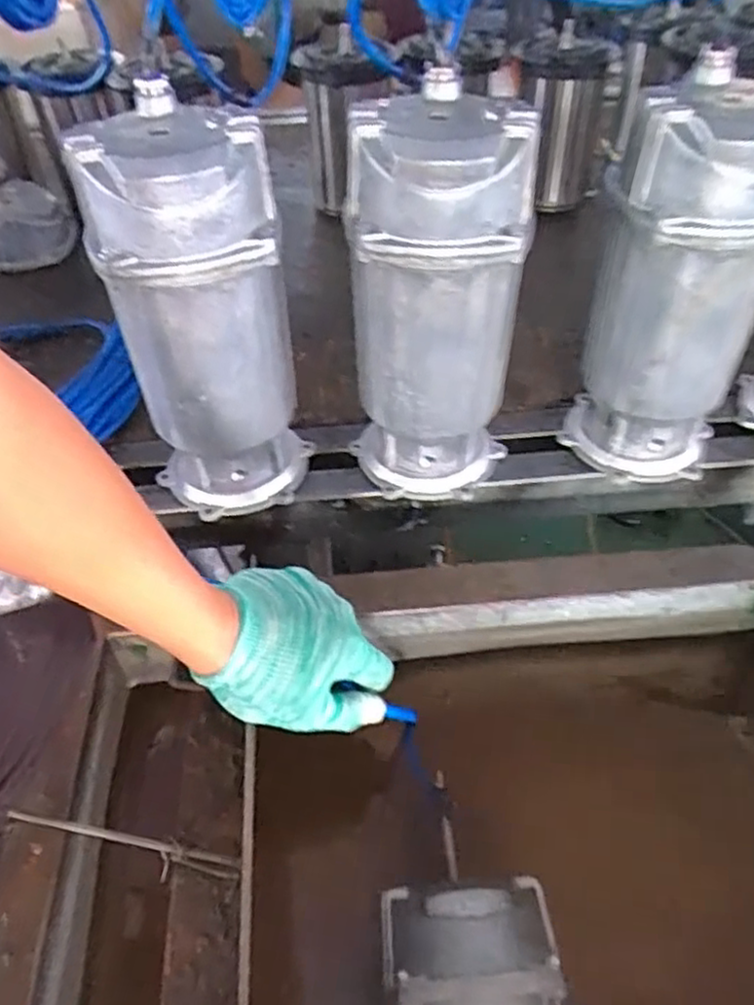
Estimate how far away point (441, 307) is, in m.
0.499
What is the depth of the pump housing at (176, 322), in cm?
54.6
